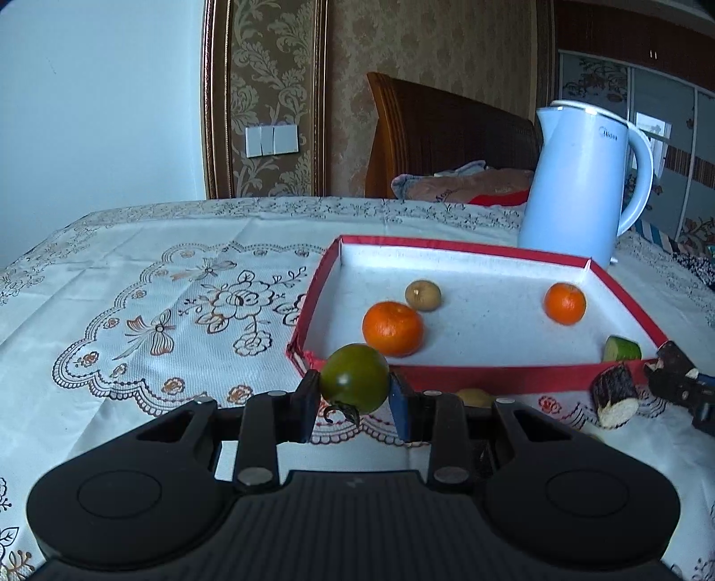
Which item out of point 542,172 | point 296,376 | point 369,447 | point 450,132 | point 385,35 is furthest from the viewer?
point 450,132

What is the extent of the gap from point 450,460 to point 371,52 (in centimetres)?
138.9

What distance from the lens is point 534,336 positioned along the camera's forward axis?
266 millimetres

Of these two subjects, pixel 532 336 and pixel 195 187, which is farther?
pixel 195 187

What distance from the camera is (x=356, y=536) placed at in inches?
1.75

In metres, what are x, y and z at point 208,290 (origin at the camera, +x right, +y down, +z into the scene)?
(-0.148, -0.007, 0.320)

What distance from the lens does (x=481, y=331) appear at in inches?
10.72

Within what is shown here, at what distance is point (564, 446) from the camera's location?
6.2 cm

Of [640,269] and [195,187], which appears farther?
[195,187]

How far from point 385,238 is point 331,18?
1.054 m

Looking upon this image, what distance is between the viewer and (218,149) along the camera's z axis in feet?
2.648

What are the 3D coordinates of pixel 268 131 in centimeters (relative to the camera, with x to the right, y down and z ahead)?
(-25.4, -49.2, 88.6)

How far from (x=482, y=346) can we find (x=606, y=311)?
187 millimetres

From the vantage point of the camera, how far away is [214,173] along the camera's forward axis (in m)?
0.830

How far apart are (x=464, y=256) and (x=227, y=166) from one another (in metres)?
0.761

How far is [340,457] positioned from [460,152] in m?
1.583

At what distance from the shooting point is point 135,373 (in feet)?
0.676

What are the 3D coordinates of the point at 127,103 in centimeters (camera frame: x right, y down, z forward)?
(-61.0, -52.0, 63.2)

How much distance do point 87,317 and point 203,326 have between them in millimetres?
146

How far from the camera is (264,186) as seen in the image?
96.4 centimetres

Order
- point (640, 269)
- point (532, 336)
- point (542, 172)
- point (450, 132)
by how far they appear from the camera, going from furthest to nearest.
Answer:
point (450, 132)
point (640, 269)
point (542, 172)
point (532, 336)

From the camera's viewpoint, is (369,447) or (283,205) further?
(283,205)

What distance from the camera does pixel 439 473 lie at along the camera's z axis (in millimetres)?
62
